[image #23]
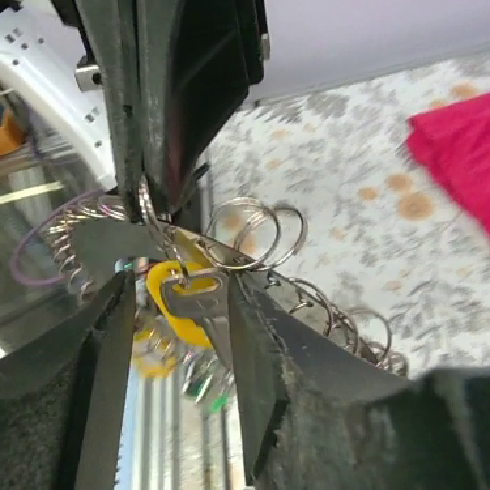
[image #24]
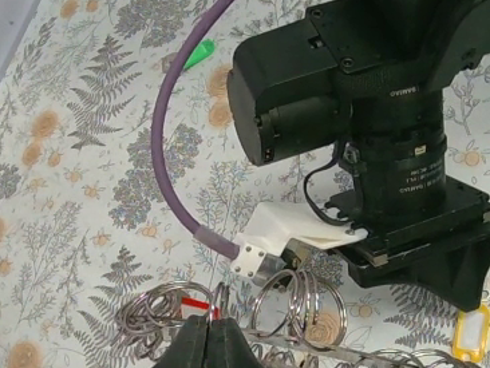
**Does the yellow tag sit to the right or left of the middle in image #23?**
left

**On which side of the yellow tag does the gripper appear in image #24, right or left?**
left

